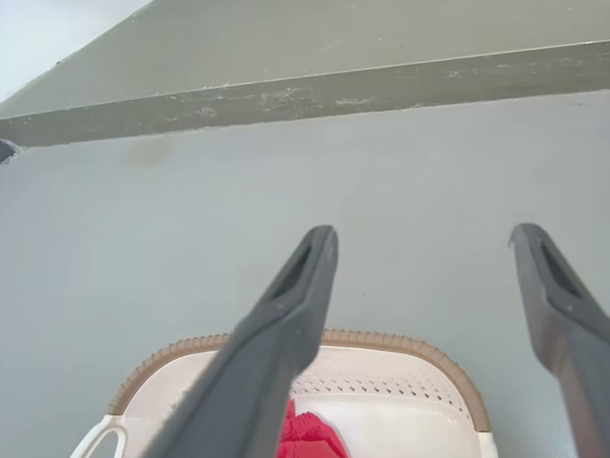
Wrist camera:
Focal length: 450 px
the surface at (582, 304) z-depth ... 7.5cm
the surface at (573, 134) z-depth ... 43.8cm
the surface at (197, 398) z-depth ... 7.2cm
